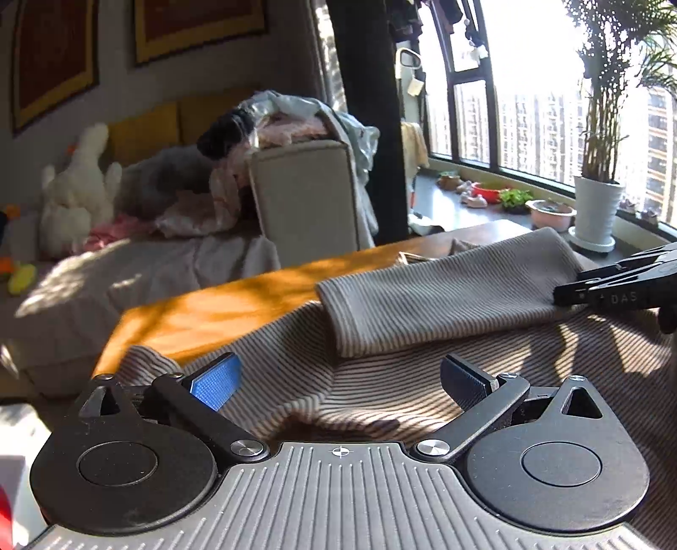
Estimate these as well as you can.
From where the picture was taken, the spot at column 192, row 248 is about 0.759 m away.
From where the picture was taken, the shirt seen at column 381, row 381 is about 0.195 m away.
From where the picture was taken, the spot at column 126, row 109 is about 1.120 m away.
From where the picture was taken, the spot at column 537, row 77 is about 1.700 m away.
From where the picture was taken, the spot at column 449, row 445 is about 0.061 m away.
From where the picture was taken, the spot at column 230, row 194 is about 0.747 m away.
